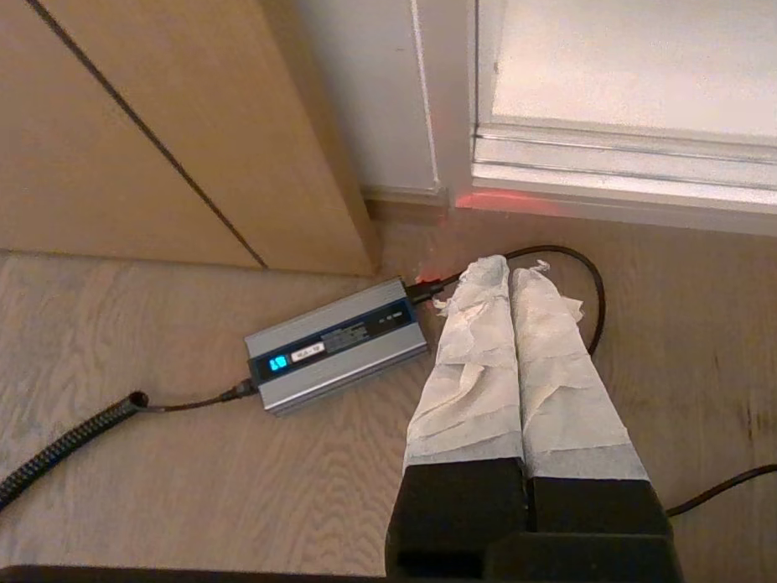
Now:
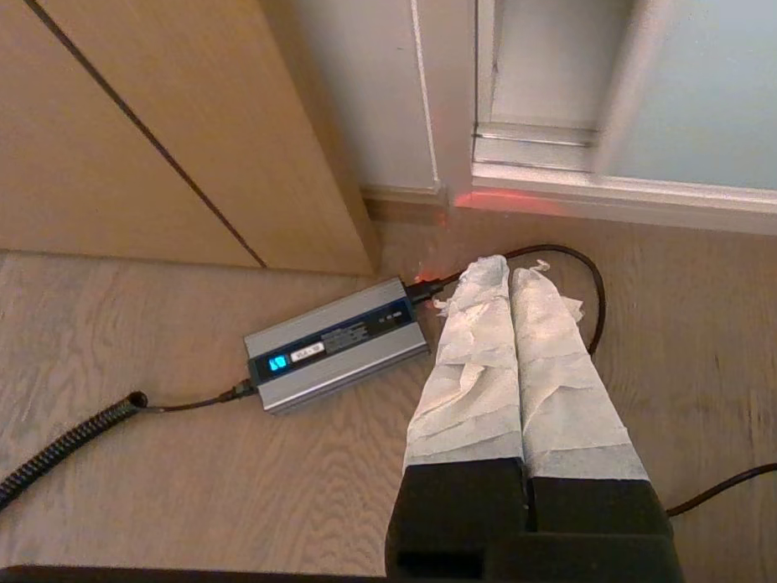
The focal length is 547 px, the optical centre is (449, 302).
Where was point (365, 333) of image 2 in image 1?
[366, 333]
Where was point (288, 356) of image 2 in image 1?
[289, 356]
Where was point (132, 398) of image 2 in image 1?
[133, 398]
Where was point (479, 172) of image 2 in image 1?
[479, 173]
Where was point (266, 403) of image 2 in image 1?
[267, 403]
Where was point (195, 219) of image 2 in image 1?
[196, 219]
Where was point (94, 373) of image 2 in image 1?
[95, 373]
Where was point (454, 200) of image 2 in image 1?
[455, 201]
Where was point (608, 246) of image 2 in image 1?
[608, 246]
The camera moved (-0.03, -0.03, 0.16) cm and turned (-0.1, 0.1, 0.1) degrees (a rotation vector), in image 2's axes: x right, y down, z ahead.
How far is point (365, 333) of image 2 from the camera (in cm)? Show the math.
Same point in image 1: (366, 333)
Lens distortion: small
Without the rotation = (366, 333) rotated by (0.1, -0.1, -0.1) degrees = (365, 332)
Shift in y = 332 - 333 = -1 px, too small to triangulate
Depth by eye ≈ 70.8 cm
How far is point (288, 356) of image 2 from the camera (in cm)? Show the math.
Same point in image 1: (289, 356)
Lens distortion: small
Without the rotation = (289, 356) rotated by (0.1, -0.1, -0.1) degrees = (288, 355)
Shift in y = 355 - 356 = -1 px, too small to triangulate
Depth by eye ≈ 69.9 cm
